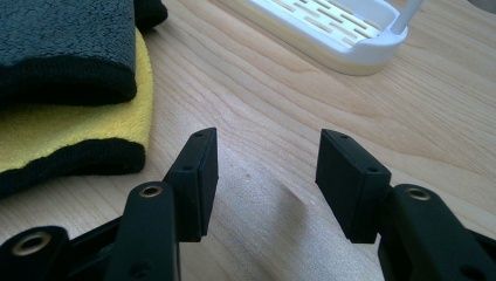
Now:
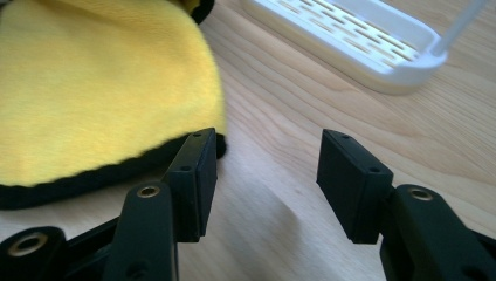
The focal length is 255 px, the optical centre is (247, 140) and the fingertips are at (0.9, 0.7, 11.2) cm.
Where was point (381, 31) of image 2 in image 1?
[345, 11]
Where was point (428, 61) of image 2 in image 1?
[389, 39]
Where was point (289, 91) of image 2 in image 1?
[246, 73]
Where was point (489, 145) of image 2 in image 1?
[448, 125]
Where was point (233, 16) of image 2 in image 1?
out of view
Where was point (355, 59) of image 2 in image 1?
[316, 39]
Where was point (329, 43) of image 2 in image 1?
[290, 23]
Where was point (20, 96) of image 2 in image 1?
out of view
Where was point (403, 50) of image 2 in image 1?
[365, 30]
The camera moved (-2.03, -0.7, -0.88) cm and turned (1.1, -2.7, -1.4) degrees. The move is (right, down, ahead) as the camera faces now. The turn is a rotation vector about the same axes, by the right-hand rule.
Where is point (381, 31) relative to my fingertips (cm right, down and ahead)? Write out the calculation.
Match in image 1: (345, 11)
Lens distortion: small
Corrected for the turn = (345, 11) rotated by (-1.1, 2.7, 1.4) degrees = (361, 17)
Shift in x = 361 − 381 = -20 px
Pixels from centre = 361 − 247 = 114 px
Depth = (focal length × move right − pixels from centre × move ahead) ÷ shift = (255 × (-2.03) − 114 × (-0.88)) ÷ (-20) = (-517.65 − (-100.32)) ÷ (-20) = -417.33 ÷ (-20) = 20.9 cm
Right of the camera = (x − centre x) × depth ÷ focal length = (381 − 247) × 20.9 ÷ 255 = 11.0 cm
Down from the camera = (y − centre y) × depth ÷ focal length = (31 − 140) × 20.9 ÷ 255 = -8.9 cm
From the fingertips = (right, down, depth) − fingertips = (11.0, -8.9, 20.9) − (0.9, 0.7, 11.2) = (10.1, -9.6, 9.7) cm
Between the fingers? no
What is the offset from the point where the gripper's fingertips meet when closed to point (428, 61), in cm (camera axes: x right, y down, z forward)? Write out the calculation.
Match in image 1: (389, 39)
Lens distortion: small
Corrected for the turn = (389, 39) rotated by (-1.1, 2.7, 1.4) degrees = (406, 46)
Shift in x = 406 − 428 = -22 px
Pixels from centre = 406 − 247 = 159 px
Depth = (focal length × move right − pixels from centre × move ahead) ÷ shift = (255 × (-2.03) − 159 × (-0.88)) ÷ (-22) = (-517.65 − (-139.92)) ÷ (-22) = -377.73 ÷ (-22) = 17.2 cm
Right of the camera ≈ 12.4 cm
Down from the camera ≈ -5.4 cm
From the fingertips = (right, down, depth) − fingertips = (12.4, -5.4, 17.2) − (0.9, 0.7, 11.2) = (11.5, -6.1, 6.0) cm
Between the fingers? no
